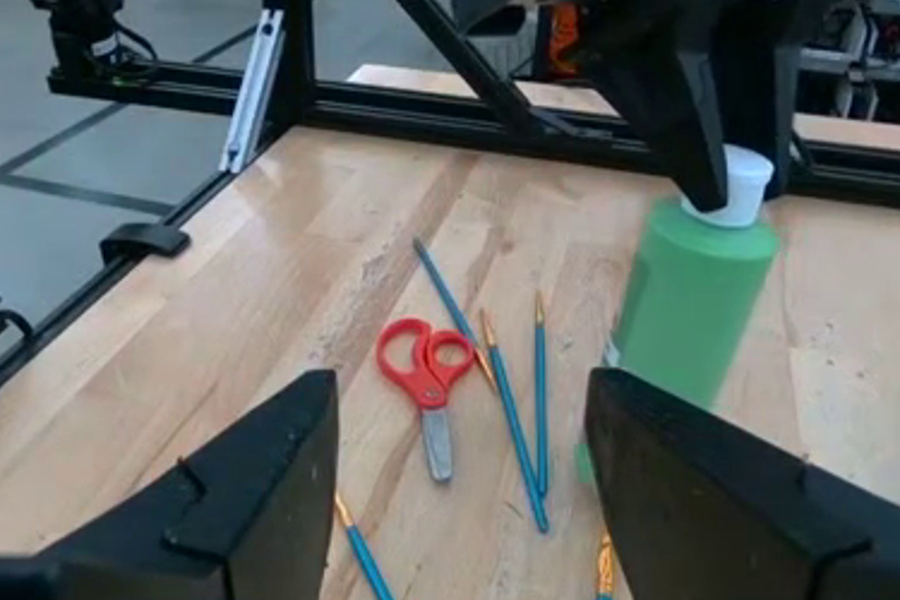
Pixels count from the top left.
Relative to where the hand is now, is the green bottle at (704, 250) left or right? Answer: right
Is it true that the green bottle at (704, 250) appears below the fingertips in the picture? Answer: No.
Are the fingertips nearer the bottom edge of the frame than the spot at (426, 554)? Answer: No.
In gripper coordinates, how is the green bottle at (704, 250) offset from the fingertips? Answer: 4.1 inches to the right / 1.5 inches down / 6.6 inches forward.
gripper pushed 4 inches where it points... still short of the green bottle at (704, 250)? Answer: Yes.
